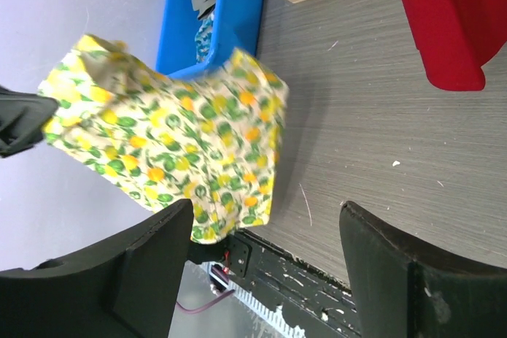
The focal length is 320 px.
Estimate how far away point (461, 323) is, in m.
0.058
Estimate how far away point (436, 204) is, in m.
0.387
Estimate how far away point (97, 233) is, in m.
0.834
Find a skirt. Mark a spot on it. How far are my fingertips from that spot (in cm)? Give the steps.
Where the fingertips would meet: at (264, 205), depth ≈ 14.9 cm
Skirt: at (177, 133), depth ≈ 43.0 cm
Ahead = object depth − fingertip depth = 43.0 − 14.9 = 28.1 cm
Right of the fingertips ≈ -12.3 cm
Down from the fingertips ≈ -6.3 cm
Distance = √(ahead² + right² + down²) = √(28.1² + (-12.3)² + (-6.3)²) = 31.3 cm
